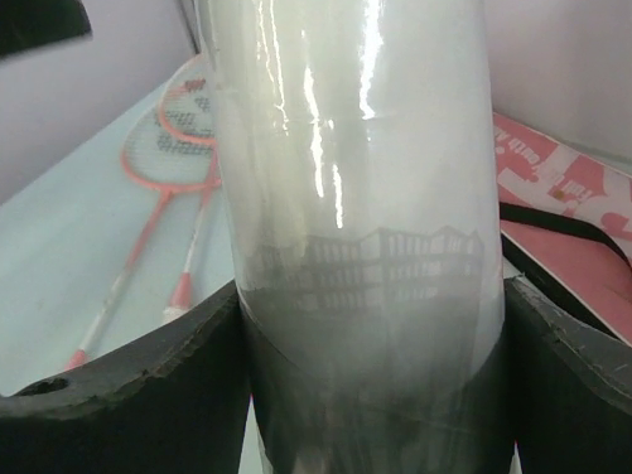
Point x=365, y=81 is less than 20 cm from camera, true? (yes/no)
Yes.

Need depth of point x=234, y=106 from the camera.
The camera is 10.0 cm from point x=234, y=106.

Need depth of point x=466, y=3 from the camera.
9.6 cm from the camera.

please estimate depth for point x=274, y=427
About 11.2 cm.

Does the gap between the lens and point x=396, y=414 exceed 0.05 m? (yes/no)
Yes.

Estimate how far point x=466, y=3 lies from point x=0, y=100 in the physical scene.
75.0 cm or so.

